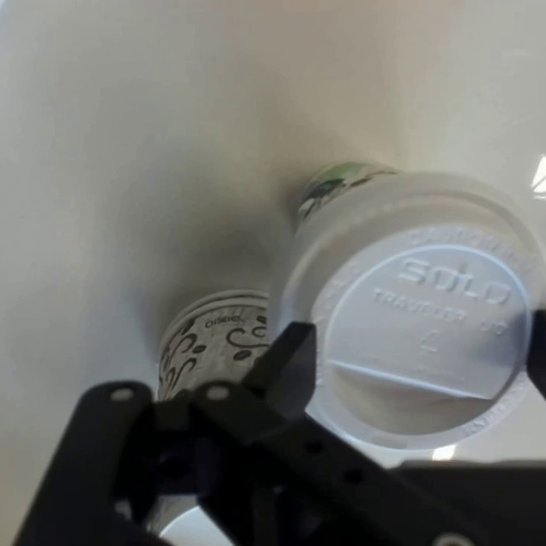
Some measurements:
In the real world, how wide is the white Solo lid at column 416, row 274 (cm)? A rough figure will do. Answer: about 8 cm
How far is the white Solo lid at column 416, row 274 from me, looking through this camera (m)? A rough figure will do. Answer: about 0.15 m
